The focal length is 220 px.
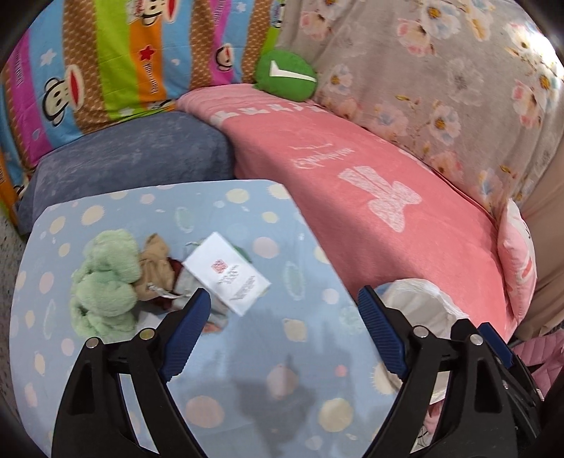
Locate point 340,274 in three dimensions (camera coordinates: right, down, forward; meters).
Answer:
(0.149, 0.119, 0.535)

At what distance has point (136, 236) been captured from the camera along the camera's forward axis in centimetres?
32.8

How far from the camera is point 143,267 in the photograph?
0.754 feet

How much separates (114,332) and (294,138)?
66.6 cm

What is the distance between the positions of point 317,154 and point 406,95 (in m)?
0.614

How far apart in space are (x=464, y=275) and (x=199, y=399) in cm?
60.9

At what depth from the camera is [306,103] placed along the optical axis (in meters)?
1.061

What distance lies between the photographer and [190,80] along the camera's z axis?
0.746 m

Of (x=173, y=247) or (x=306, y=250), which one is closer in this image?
(x=173, y=247)

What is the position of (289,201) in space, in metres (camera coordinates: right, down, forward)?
(0.016, -0.062, 0.499)

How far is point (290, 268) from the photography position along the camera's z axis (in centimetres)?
36.6

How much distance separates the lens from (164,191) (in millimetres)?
421

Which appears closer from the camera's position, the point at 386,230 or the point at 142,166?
the point at 386,230

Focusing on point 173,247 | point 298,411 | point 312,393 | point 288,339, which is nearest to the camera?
point 298,411

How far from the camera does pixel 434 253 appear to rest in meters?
0.428

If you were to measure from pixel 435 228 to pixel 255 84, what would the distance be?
112.3cm

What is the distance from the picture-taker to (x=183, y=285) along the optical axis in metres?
0.255

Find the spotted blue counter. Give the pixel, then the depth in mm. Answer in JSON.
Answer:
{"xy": [247, 211], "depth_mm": 438}
